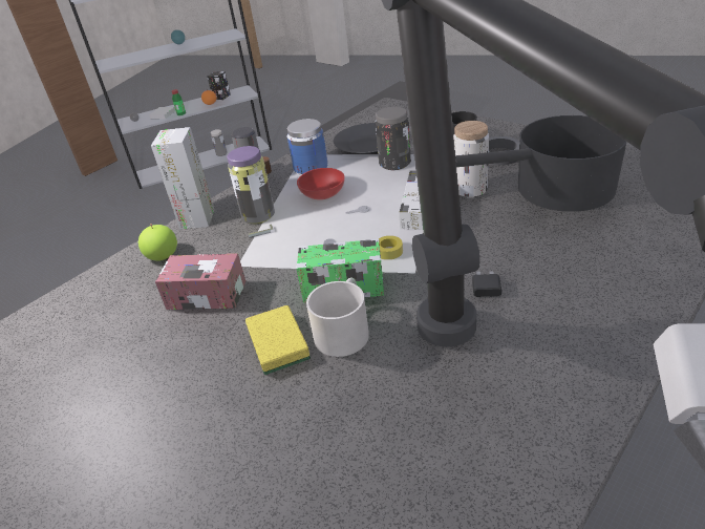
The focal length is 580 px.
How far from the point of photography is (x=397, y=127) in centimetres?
129.1

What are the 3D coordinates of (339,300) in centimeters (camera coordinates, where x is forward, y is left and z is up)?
(94.4, 2.1, -5.8)

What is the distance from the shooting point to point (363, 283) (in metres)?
0.987

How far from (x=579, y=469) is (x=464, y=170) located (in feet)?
2.146

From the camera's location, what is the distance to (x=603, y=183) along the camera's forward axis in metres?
1.112

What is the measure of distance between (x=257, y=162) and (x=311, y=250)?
271 mm

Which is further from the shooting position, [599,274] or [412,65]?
[599,274]

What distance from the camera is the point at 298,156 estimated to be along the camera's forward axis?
4.439 feet

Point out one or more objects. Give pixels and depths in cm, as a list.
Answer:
- jar (251, 184): 117.6 cm
- plate (358, 139): 150.8 cm

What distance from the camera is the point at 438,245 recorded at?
80.4 centimetres

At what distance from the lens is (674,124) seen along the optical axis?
1.272ft

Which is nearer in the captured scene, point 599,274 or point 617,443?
point 617,443

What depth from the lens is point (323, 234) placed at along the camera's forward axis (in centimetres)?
117.6

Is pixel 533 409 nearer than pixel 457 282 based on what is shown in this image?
Yes

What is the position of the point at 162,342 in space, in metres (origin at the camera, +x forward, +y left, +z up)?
(0.971, 0.316, -0.129)

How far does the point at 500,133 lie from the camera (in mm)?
1451

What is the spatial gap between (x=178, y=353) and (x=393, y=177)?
25.04 inches

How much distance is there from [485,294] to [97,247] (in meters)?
2.093
